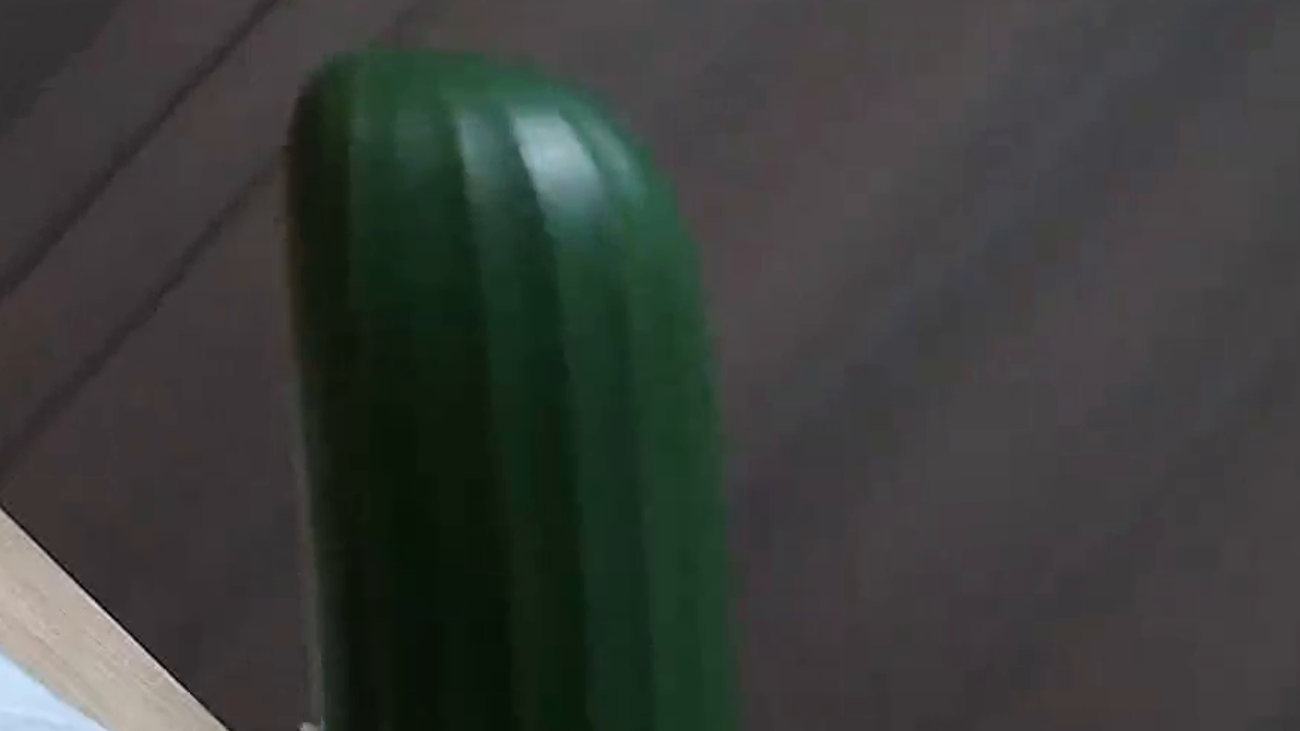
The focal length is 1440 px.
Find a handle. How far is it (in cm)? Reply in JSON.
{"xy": [513, 609], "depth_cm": 8.9}
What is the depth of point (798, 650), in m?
1.090
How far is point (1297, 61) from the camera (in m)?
1.076
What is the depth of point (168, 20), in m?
1.065
